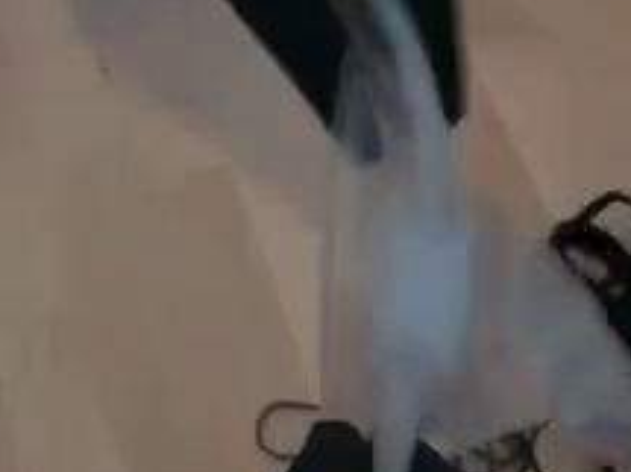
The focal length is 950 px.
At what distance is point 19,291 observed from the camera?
42.4 centimetres

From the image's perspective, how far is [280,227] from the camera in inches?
17.14

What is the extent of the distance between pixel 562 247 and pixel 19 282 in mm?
241

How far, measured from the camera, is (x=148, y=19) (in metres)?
0.48

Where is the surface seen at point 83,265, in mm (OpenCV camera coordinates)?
(-106, 14, 428)

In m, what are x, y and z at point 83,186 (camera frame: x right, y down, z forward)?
(-0.109, -0.023, 0.445)

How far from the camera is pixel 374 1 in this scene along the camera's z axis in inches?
4.10

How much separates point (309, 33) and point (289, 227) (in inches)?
13.03

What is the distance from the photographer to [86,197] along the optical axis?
44.3 cm

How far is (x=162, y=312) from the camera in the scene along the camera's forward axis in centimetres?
41.9

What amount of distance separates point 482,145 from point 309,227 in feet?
0.30

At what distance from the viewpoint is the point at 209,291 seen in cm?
42.3

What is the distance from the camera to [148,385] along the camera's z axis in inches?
15.92

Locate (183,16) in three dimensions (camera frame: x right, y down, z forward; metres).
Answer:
(-0.067, -0.110, 0.485)

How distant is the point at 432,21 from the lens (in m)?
0.11
